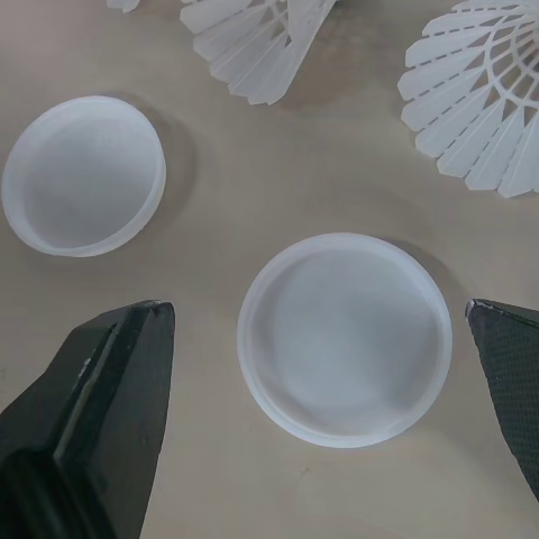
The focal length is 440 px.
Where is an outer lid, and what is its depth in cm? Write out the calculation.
Pixel: (345, 338)
Edge pixels: (237, 341), (453, 341)
Size in the image = 453 − 237 = 216 px
Physical size ≈ 6.6 cm
Depth = focal length × physical size ÷ size in the image = 440 × 6.6 ÷ 216 = 13.4 cm
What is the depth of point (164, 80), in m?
0.185
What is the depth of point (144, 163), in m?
0.174
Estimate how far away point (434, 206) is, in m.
0.148
